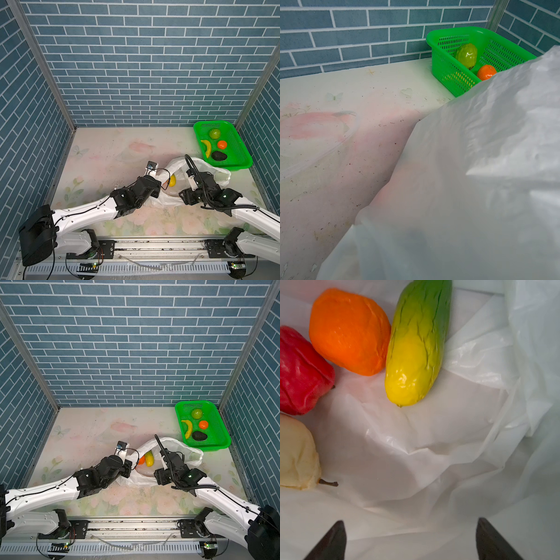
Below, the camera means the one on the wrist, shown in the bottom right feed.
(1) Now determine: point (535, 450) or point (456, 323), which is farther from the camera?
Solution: point (456, 323)
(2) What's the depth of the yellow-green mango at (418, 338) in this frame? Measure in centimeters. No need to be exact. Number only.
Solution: 15
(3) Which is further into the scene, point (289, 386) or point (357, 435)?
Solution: point (357, 435)
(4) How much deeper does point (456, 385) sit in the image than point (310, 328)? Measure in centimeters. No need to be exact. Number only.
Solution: 4
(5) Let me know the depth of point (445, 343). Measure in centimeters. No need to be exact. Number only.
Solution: 20
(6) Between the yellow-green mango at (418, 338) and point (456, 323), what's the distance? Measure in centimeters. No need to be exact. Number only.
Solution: 7
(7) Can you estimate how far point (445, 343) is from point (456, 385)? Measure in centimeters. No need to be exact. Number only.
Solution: 4
